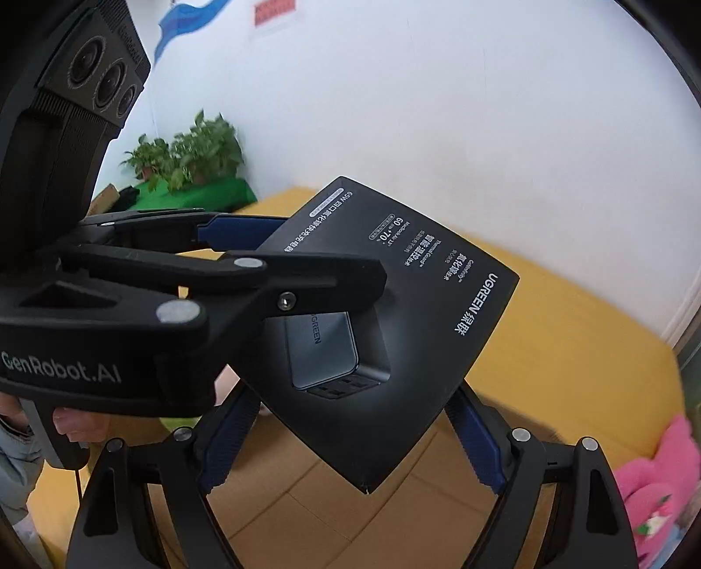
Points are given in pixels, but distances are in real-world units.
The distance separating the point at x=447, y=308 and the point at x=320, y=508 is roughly 22.9 cm.
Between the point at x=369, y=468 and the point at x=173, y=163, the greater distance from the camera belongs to the point at x=173, y=163.
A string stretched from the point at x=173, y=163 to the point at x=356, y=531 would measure 127.3 cm.
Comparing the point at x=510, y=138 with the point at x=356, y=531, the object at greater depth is the point at x=510, y=138.
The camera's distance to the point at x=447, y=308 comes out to 11.2 cm.
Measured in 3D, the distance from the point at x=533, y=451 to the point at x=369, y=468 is 5.9 cm.
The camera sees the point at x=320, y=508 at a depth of 20.4 cm.
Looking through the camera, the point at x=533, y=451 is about 6.4 cm away.
